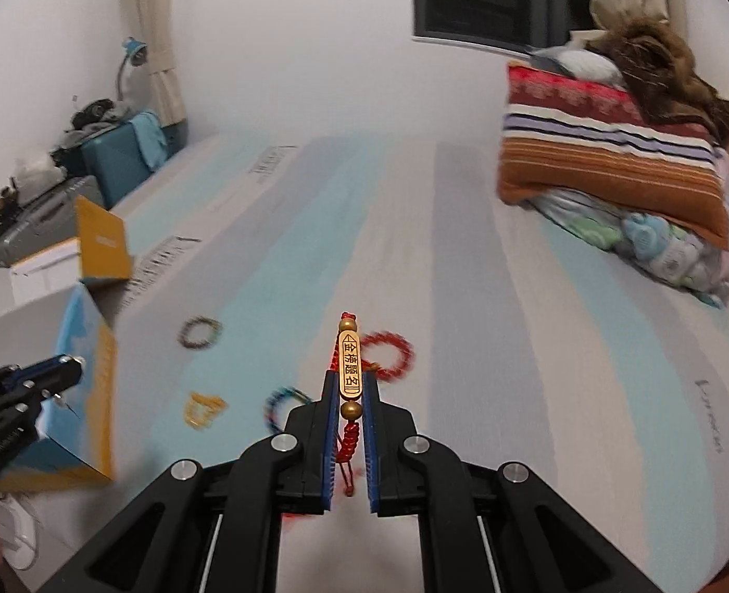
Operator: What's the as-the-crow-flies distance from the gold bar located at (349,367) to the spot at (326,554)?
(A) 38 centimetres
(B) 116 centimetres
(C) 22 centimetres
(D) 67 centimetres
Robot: (C)
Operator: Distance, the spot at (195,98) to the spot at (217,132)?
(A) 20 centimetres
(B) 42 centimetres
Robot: (A)
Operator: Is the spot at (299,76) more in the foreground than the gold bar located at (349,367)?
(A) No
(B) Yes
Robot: (A)
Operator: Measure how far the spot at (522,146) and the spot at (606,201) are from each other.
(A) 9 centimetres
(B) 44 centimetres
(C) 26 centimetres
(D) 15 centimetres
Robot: (C)
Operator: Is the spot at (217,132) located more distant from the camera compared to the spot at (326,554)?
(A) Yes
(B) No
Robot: (A)
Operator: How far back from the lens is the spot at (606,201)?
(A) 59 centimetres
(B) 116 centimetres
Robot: (A)
